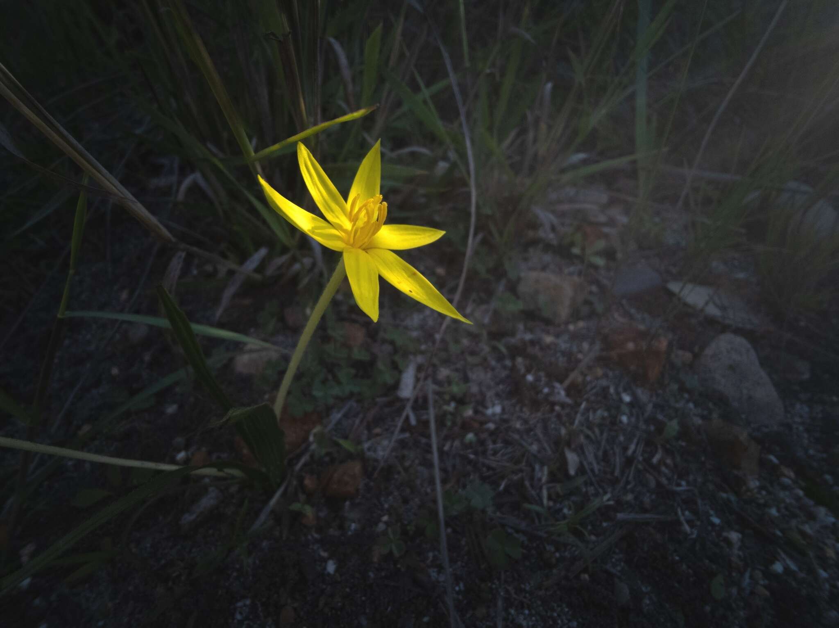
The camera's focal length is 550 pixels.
What is the distance between the camera and the gray stone @ <739, 379>?
a: 23.7 cm
b: 15.6 cm
Answer: b
hey which is further back, the flower center or the blade of grass @ <168, 326>
a: the flower center
b: the blade of grass
Answer: b
Measure the flower center for me, longest side.
Answer: 1.1 cm.
The yellow flower @ <361, 233> — real length?
a: 8.2 cm
b: 4.6 cm
Answer: b
Work out how long the yellow petal @ <411, 282> is.
a: 5.1 cm
b: 23.9 cm
c: 2.4 cm
d: 11.0 cm
Answer: c
Give me the range from the camera to the yellow flower @ <361, 233>.
a: 2.1 cm
b: 10.0 cm
c: 6.0 cm
d: 3.6 cm
Answer: b
